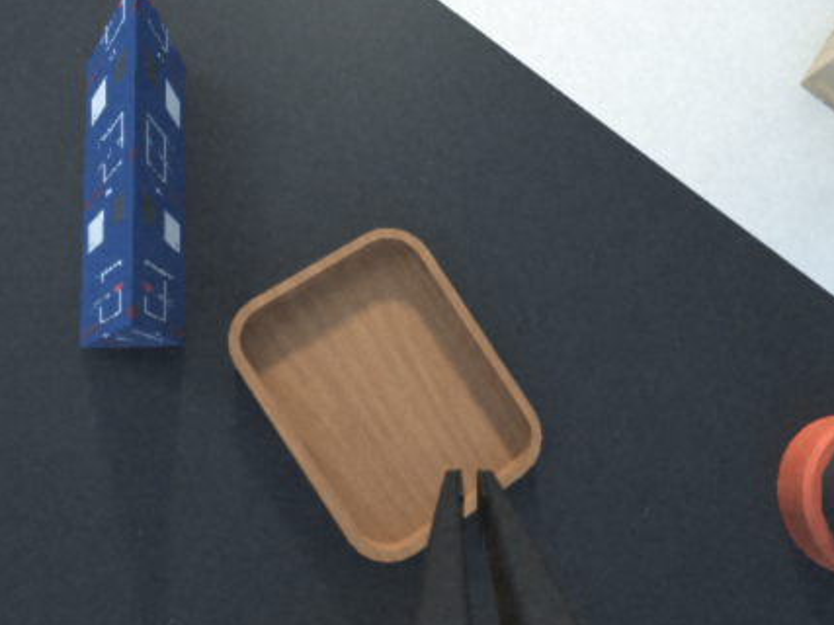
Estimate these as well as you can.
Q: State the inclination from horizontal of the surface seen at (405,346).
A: 0 deg
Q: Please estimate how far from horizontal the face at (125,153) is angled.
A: 51 deg
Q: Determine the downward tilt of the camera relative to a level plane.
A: 77 deg
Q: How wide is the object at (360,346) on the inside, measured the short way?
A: 10.0cm
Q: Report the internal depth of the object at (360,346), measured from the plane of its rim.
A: 1.4cm
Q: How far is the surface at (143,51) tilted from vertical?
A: 3 deg
